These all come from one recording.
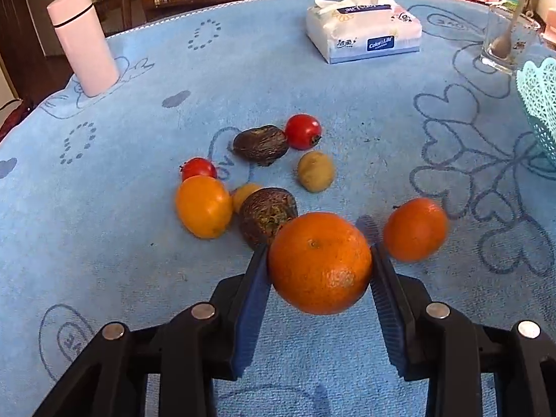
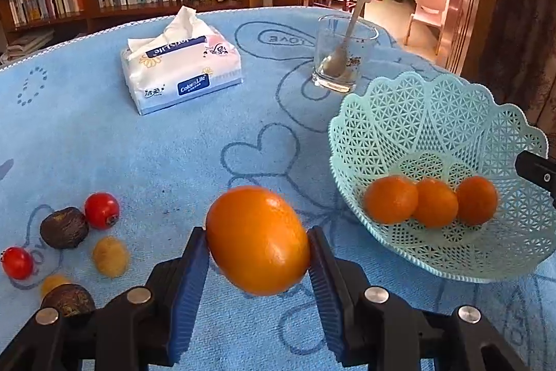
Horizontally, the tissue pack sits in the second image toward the left.
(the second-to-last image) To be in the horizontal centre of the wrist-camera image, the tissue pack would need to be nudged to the left.
